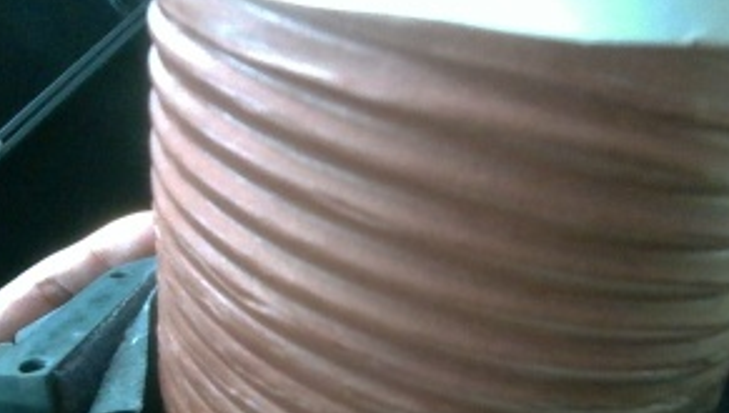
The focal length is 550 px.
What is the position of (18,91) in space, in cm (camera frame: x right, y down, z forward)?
(-75.1, -25.0, 118.9)

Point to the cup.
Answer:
[442, 281]

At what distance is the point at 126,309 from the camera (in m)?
0.07

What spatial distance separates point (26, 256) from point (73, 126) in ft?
1.02

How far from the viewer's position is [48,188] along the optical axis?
1.21 m

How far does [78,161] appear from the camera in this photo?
49.25 inches

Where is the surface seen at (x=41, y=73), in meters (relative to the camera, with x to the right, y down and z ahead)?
(-0.718, -0.294, 1.219)

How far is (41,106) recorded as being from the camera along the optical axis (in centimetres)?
120.0

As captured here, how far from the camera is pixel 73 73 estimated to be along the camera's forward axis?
1.25m

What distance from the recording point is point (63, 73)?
1.24 m

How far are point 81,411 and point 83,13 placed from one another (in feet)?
4.75

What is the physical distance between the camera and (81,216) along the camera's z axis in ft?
4.10

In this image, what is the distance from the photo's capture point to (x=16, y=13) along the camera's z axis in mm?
1196
